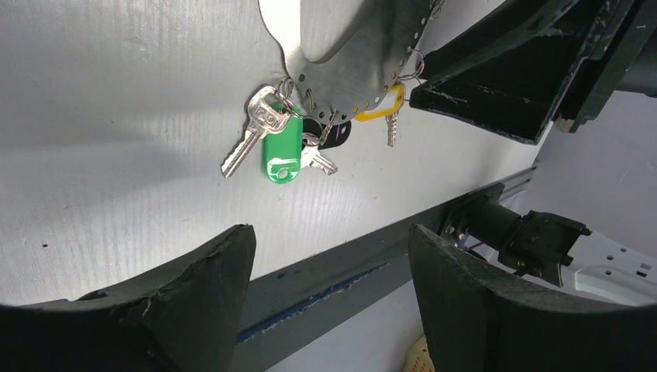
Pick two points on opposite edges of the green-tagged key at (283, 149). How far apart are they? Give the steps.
True size: about 2.2 cm
Edges: (264, 148), (301, 150)
Apparent size = sqrt((301 - 264)^2 + (150 - 148)^2) = 37 px
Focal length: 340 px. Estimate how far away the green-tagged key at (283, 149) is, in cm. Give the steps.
Distance = focal length * true size / apparent size = 340 * 2.2 / 37 = 20.2 cm
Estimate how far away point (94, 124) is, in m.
0.127
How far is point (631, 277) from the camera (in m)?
0.359
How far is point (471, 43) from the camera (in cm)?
18.4
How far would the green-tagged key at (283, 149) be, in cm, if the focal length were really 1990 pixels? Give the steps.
Distance = focal length * true size / apparent size = 1990 * 2.2 / 37 = 118.3 cm
